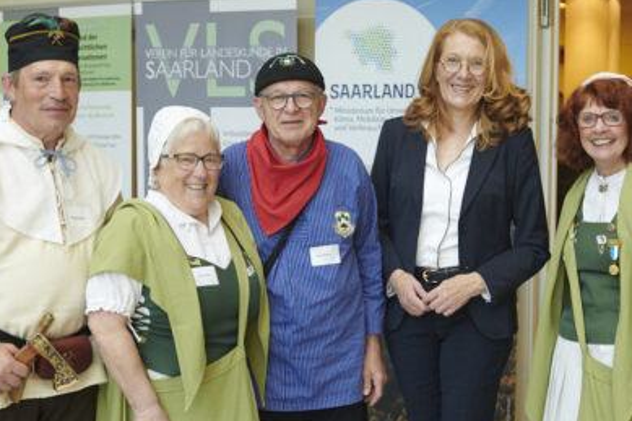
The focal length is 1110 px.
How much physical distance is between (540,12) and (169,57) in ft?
6.11

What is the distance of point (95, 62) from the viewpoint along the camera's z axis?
5886 mm

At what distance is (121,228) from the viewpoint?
2.68m

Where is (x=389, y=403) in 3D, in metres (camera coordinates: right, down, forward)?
(0.34, 0.89, 5.06)

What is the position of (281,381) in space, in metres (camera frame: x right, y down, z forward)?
(-0.09, 0.47, 3.04)

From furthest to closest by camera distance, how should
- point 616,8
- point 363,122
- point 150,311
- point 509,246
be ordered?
point 616,8, point 363,122, point 509,246, point 150,311

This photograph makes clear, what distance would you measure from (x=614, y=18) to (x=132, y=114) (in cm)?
440

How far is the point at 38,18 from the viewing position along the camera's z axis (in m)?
2.77

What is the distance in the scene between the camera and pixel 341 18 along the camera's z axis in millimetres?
5109

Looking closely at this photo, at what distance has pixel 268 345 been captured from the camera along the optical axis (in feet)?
9.90

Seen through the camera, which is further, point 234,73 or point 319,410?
point 234,73

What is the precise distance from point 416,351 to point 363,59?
2.17 meters

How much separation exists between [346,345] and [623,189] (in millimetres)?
873

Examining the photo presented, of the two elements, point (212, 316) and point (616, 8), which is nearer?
point (212, 316)

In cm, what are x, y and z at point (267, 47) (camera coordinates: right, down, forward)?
(-23, -78, 536)

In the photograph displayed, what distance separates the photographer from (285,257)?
3029 millimetres

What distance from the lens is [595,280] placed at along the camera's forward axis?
281 cm

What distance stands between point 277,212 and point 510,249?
27.5 inches

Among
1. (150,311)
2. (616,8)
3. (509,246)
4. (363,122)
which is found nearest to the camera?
(150,311)

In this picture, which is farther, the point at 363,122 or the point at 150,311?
the point at 363,122

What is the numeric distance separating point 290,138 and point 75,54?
23.1 inches

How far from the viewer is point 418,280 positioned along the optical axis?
316cm

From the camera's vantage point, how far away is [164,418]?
107 inches
